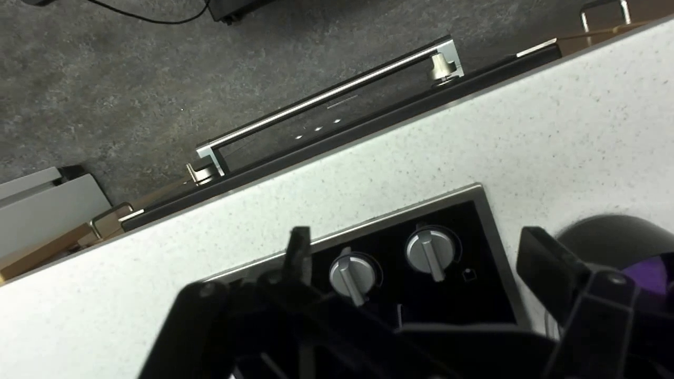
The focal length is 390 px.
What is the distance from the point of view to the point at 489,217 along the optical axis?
33.3 cm

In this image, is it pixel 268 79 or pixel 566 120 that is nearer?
pixel 566 120

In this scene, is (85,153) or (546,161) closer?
(546,161)

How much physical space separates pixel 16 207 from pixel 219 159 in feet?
2.678

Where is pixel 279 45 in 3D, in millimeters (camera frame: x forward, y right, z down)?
(1188, -180, -445)

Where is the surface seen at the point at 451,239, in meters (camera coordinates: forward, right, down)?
(0.341, 0.100, 0.044)

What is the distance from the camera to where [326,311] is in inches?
3.66

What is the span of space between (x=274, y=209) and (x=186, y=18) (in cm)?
106.9

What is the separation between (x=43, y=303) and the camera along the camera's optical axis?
1.355ft

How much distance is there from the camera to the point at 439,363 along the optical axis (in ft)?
0.245

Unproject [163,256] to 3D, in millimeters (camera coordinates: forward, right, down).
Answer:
(381, -173, 65)

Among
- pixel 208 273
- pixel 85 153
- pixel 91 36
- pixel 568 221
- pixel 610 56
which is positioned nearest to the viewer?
pixel 610 56

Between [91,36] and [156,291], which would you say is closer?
[156,291]

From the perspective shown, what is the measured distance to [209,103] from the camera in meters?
1.262

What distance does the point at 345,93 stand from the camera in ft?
2.015

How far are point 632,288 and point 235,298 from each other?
0.114 metres

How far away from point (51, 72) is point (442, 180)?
1.439m

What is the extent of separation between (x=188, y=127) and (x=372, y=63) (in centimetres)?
63.7

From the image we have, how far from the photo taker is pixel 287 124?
3.281 ft

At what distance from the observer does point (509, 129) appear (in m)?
0.313

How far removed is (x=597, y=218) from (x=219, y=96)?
1.156 m

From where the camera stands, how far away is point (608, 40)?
29.8cm

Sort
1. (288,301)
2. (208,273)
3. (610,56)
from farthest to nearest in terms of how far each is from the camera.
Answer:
(208,273) > (610,56) > (288,301)
